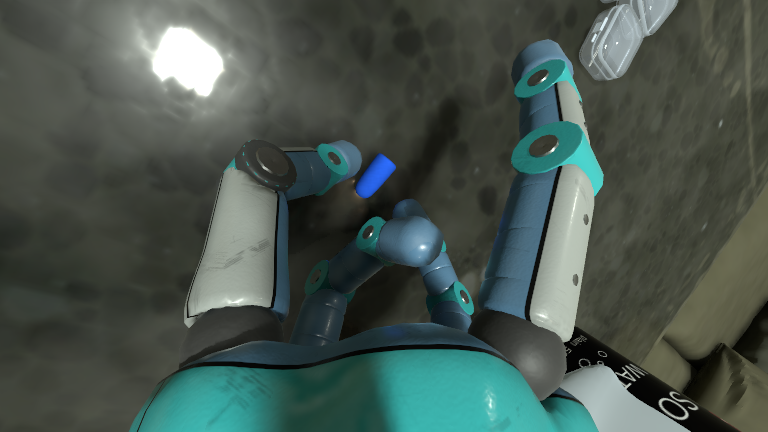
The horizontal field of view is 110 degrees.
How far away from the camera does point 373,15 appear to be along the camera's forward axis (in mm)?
122

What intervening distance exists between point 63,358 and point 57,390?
0.64 inches

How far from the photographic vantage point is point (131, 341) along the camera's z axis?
4.80 inches

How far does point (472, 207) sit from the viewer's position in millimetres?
181

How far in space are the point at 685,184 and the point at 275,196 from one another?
431mm

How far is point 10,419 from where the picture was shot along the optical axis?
0.11 m

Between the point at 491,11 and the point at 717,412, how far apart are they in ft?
3.72

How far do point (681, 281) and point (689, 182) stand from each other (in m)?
0.18

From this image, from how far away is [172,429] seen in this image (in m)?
0.03

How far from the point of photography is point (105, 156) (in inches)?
3.94

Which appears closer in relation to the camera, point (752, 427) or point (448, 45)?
point (448, 45)

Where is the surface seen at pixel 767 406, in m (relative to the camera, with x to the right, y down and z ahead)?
(0.924, 0.459, 0.649)

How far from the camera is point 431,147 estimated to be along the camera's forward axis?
15.5cm

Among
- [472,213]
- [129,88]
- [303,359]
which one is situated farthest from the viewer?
[472,213]

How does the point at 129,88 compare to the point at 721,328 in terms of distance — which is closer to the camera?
the point at 129,88

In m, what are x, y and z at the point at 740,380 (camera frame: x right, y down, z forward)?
(0.912, 0.421, 0.689)

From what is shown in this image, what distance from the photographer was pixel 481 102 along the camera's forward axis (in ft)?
0.52

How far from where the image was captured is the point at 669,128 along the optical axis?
0.25m

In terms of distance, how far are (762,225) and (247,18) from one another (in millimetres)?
1057

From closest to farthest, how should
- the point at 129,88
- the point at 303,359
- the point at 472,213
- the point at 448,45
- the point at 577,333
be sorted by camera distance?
the point at 303,359 < the point at 129,88 < the point at 448,45 < the point at 472,213 < the point at 577,333

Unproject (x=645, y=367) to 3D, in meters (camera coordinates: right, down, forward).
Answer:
(0.617, 0.357, 0.636)

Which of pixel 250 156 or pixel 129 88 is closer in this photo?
pixel 250 156

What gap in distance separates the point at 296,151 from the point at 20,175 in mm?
100
